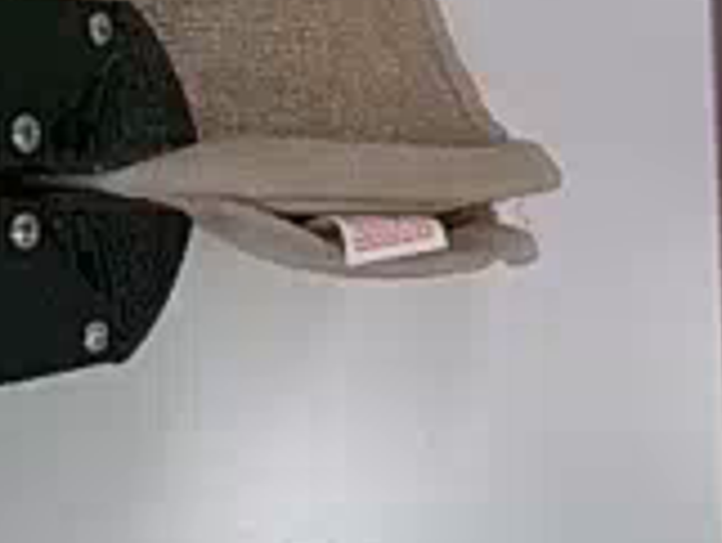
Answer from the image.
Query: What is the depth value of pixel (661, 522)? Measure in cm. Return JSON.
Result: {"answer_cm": 39.8}
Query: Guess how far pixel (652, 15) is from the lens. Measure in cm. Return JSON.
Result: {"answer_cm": 38.3}
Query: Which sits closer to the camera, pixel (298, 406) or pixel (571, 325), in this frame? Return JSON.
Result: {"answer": "pixel (298, 406)"}
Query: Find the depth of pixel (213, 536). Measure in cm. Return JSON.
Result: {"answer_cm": 26.6}
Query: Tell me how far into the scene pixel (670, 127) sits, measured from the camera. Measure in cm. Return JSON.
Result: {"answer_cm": 39.4}
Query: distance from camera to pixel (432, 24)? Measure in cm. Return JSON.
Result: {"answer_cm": 29.4}
